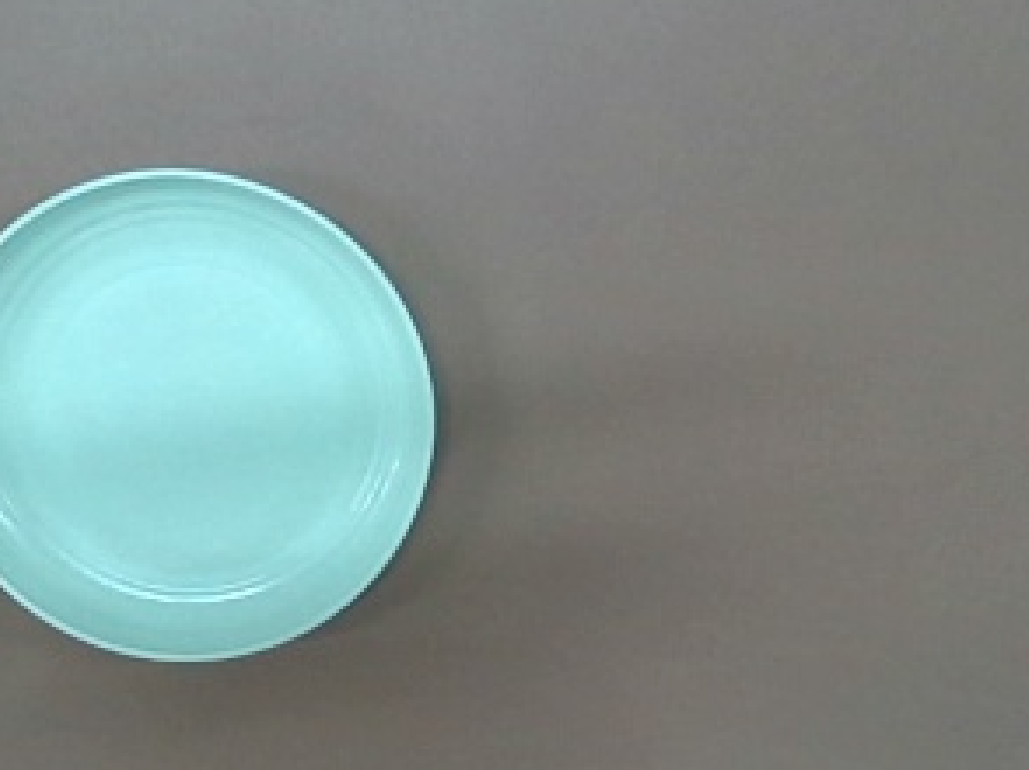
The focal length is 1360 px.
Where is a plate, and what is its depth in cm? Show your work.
Pixel: (176, 390)
Opposite edges: (180, 169), (180, 659)
Size in pixels = 659 − 169 = 490 px
Physical size ≈ 19.8 cm
Depth = focal length × physical size / size in pixels = 1360 × 19.8 / 490 = 55.0 cm
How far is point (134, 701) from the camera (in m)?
0.581
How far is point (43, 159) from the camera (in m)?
0.530
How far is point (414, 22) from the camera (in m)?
0.523
